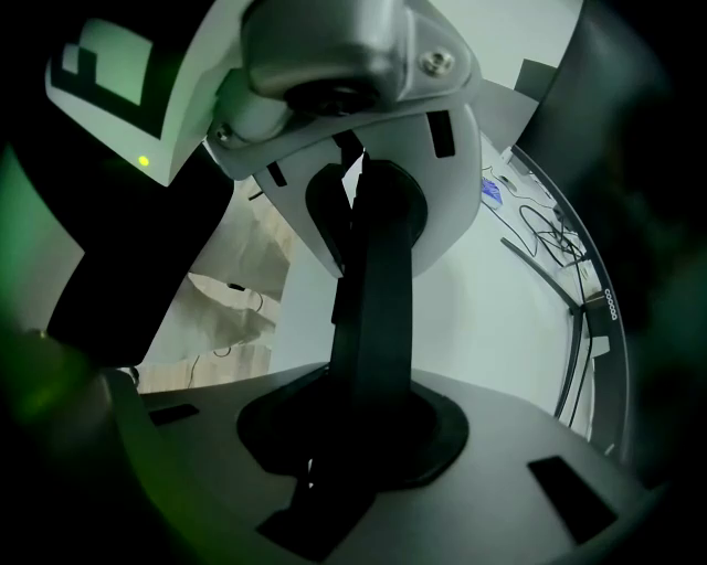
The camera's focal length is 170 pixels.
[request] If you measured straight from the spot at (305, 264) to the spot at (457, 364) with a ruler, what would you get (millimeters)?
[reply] Around 207 mm
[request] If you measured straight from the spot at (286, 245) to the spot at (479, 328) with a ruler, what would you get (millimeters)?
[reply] Around 1121 mm
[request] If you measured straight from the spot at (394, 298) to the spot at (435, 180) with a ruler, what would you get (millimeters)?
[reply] Around 55 mm
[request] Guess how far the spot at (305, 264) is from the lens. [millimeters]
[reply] Around 192 mm
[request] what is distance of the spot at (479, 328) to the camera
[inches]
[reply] Around 6.8 in
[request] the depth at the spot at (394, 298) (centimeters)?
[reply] Around 5.4 cm
